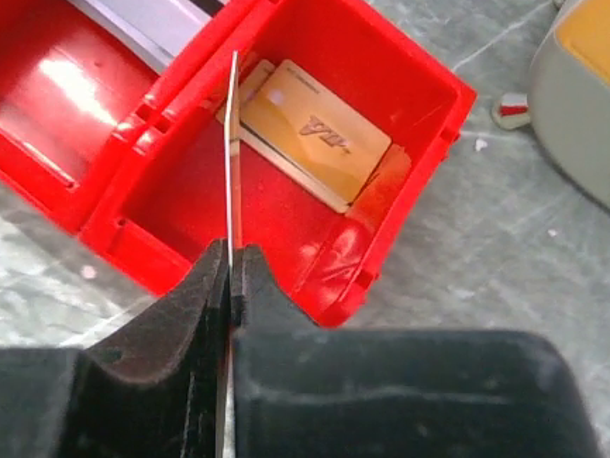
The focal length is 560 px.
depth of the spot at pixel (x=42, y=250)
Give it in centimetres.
Maybe 28.2 centimetres.
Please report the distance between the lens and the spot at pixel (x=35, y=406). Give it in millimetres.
31 millimetres from the camera.
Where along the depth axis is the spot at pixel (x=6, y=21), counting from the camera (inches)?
11.2 inches.
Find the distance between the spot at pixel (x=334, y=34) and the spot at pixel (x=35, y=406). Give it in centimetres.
Roughly 29.7 centimetres in a straight line.
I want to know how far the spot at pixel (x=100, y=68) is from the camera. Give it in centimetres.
30.8 centimetres from the camera.
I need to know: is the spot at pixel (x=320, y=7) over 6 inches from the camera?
Yes
